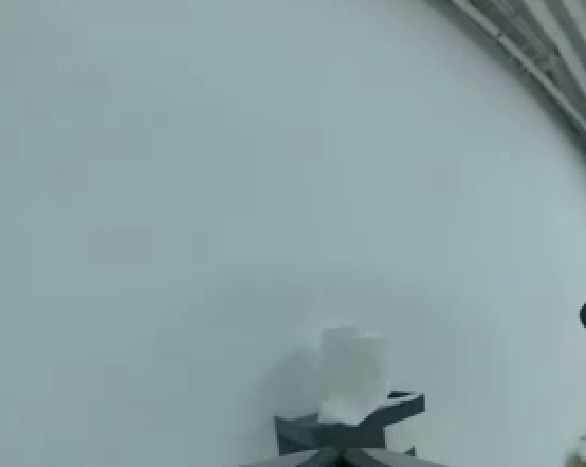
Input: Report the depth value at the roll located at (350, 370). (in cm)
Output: 33.3 centimetres.
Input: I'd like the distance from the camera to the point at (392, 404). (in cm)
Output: 31.3 centimetres.
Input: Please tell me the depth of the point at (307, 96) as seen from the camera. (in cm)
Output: 54.3 centimetres.
